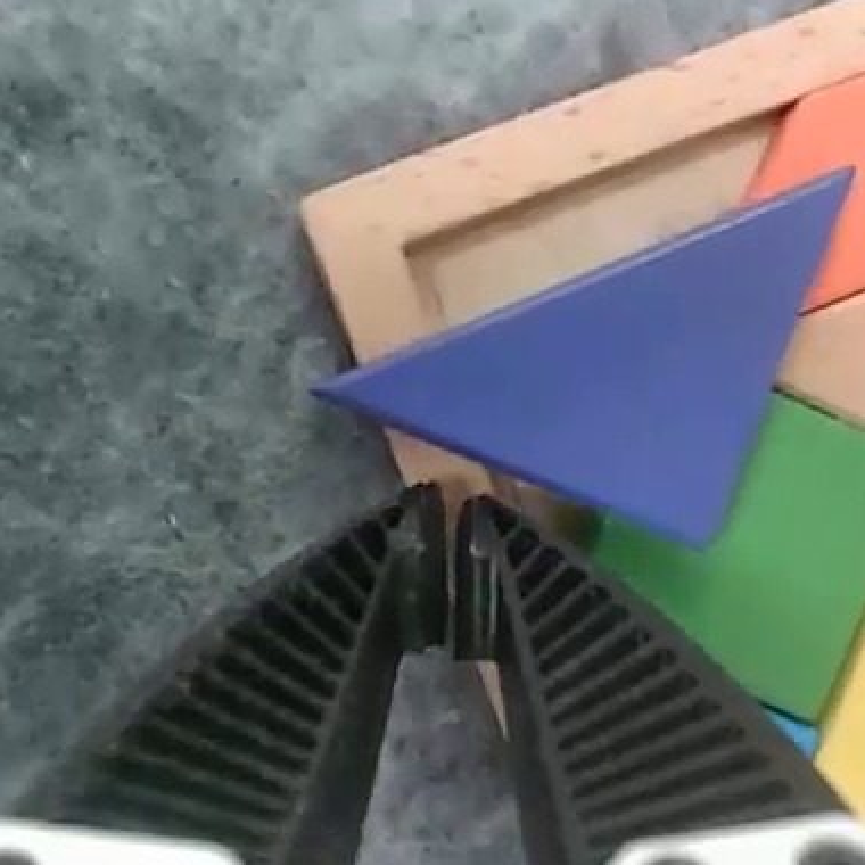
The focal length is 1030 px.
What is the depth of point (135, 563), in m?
0.131
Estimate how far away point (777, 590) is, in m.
0.130
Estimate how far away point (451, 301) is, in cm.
13.2
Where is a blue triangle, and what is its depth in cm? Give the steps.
Location: (620, 383)
Edges: (581, 276), (689, 544)
Size in pixels = sqrt((689 - 581)^2 + (544 - 276)^2) = 289 px
True size ≈ 3.4 cm
Depth = focal length * true size / size in pixels = 1030 * 3.4 / 289 = 12.1 cm
